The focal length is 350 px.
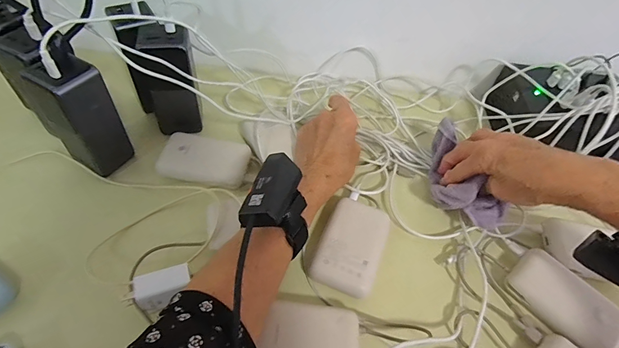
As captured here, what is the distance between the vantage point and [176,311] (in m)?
0.23

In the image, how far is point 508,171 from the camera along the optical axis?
13.21 inches

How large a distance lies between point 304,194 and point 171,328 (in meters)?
0.17

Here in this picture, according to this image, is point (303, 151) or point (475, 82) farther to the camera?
point (475, 82)

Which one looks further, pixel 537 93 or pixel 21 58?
pixel 537 93

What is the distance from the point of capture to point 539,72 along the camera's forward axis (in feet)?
1.58

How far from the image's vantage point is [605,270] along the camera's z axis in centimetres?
30.9

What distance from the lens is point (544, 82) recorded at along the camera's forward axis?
1.571 ft

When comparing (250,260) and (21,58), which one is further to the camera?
(21,58)

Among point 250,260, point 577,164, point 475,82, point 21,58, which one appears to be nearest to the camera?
point 250,260

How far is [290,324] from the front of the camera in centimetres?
30.7

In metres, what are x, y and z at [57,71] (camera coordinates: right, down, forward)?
(-0.233, -0.095, 0.324)

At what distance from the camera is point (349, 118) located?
15.67 inches

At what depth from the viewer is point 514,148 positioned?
339 mm

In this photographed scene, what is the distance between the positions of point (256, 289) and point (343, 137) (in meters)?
0.19

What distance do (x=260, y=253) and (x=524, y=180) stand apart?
24.8 centimetres

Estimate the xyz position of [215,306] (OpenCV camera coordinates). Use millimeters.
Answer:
(-65, 92, 243)

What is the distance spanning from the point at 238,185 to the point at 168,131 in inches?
5.36

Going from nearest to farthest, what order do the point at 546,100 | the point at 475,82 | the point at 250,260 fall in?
the point at 250,260 → the point at 546,100 → the point at 475,82

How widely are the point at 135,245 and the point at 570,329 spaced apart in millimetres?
432

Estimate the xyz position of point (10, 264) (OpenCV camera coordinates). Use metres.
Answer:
(-0.288, 0.087, 0.338)

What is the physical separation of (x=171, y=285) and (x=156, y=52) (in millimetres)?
245

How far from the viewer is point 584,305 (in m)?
0.34
